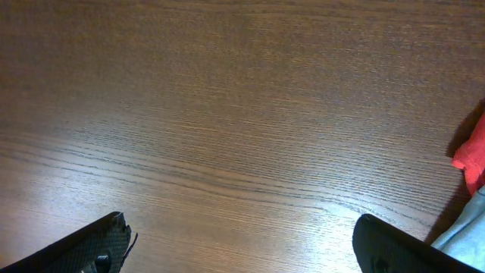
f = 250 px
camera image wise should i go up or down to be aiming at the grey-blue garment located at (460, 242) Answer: Down, in the image.
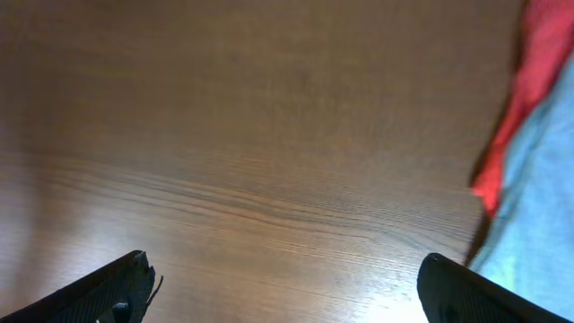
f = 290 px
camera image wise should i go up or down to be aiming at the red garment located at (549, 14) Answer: Up, in the image.
